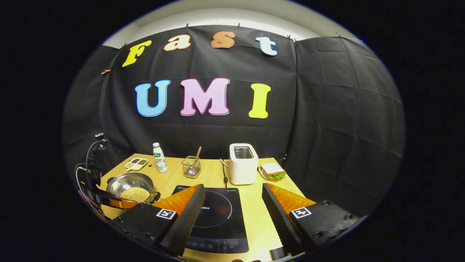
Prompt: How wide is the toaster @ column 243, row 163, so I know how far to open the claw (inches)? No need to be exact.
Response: 5 in.

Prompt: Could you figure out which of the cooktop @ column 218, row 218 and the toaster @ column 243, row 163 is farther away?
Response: The toaster.

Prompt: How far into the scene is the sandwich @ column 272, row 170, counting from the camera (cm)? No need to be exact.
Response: 59 cm.

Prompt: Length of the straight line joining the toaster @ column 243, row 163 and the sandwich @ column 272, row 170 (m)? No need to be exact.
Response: 0.21 m.

